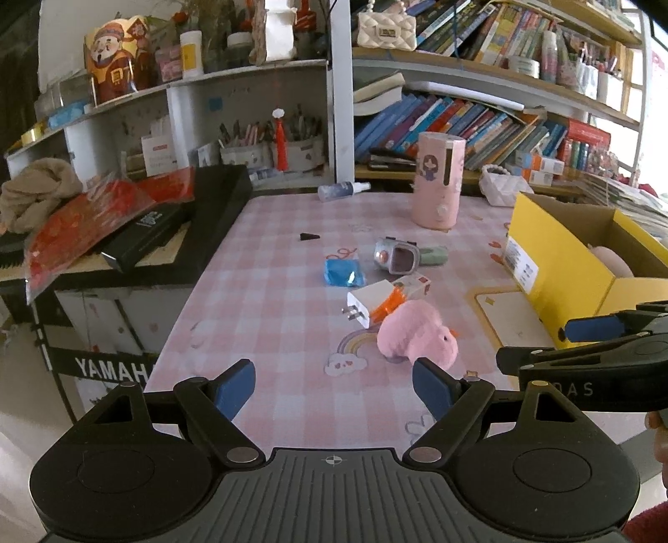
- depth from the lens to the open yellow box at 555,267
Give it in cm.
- About 29.9cm
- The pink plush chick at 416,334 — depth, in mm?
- About 270mm
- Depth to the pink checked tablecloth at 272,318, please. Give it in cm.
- About 35.0cm
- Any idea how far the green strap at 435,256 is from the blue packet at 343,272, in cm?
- About 13.6cm
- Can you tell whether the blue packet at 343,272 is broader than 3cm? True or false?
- True
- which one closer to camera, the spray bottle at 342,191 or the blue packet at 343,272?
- The blue packet
